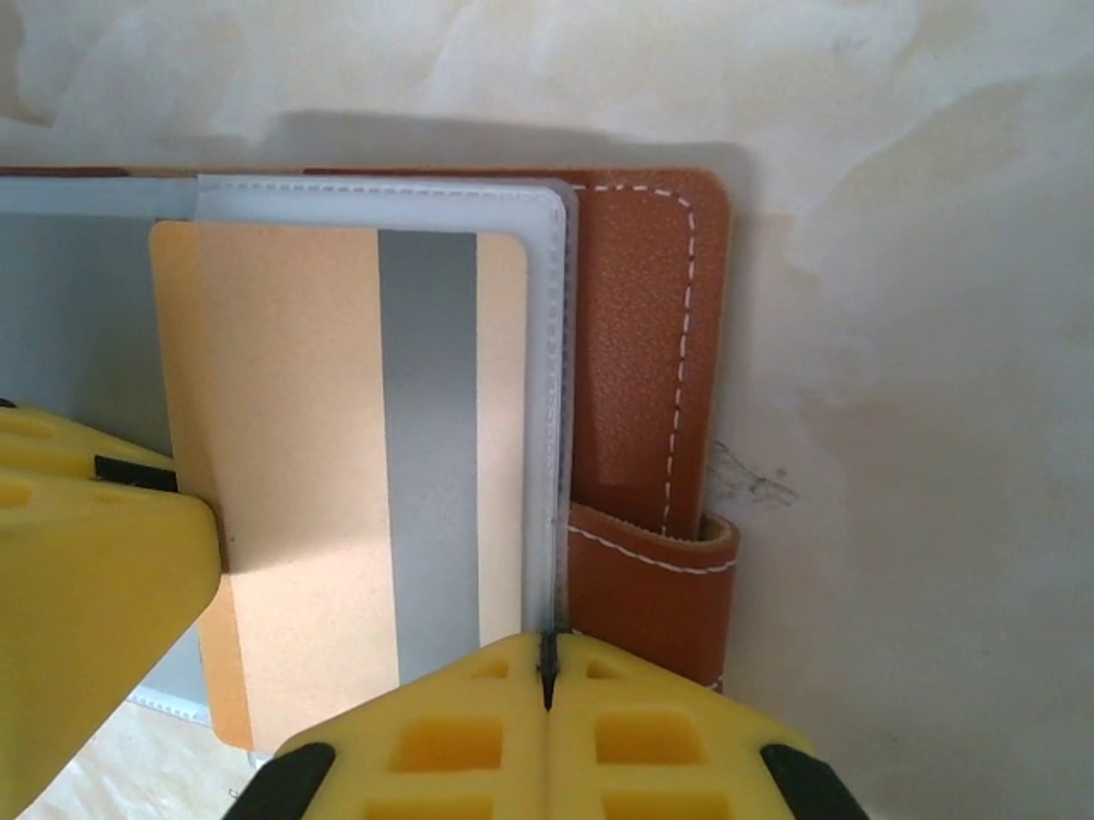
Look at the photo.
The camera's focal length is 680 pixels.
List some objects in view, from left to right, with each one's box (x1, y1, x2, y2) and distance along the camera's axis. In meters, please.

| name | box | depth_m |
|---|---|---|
| beige card | [150, 222, 528, 752] | 0.089 |
| brown leather wallet | [306, 167, 738, 688] | 0.081 |

